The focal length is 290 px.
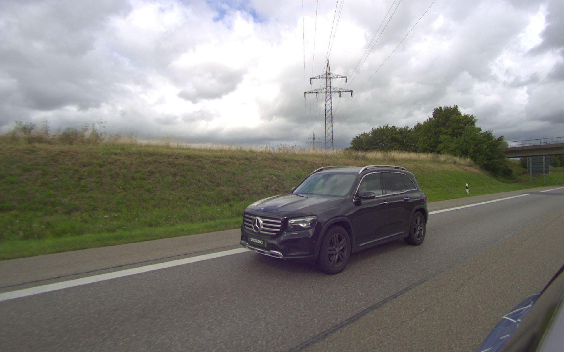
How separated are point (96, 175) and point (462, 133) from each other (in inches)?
2281

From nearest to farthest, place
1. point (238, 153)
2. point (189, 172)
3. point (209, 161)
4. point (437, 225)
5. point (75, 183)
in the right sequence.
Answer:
point (437, 225) → point (75, 183) → point (189, 172) → point (209, 161) → point (238, 153)

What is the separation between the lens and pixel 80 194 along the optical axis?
8.99 metres

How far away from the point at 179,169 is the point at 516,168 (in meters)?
76.3

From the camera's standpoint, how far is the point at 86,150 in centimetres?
1050

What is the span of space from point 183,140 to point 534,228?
1415cm

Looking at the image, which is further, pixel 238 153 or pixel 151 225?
pixel 238 153

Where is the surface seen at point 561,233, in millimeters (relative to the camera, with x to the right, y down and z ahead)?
(7217, 1494, 7422)

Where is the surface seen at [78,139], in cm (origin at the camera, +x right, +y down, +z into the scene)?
(-774, -123, 1132)

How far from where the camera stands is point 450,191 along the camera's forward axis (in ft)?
78.4

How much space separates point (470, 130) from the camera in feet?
150

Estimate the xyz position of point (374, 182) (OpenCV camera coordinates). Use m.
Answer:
(1.79, 0.17, 5.40)

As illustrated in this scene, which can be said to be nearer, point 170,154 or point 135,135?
point 170,154

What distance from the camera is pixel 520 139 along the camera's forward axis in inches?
2032

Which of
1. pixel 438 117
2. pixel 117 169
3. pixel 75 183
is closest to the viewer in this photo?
pixel 75 183

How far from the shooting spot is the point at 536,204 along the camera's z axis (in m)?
14.6

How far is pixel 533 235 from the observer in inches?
280

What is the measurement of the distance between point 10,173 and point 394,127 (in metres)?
65.7

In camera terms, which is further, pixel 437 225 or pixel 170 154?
pixel 170 154

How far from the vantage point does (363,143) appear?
71.0 meters

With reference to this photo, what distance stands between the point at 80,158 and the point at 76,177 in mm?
992

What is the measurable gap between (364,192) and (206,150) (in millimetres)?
10794

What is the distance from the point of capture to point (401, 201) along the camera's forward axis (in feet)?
18.5
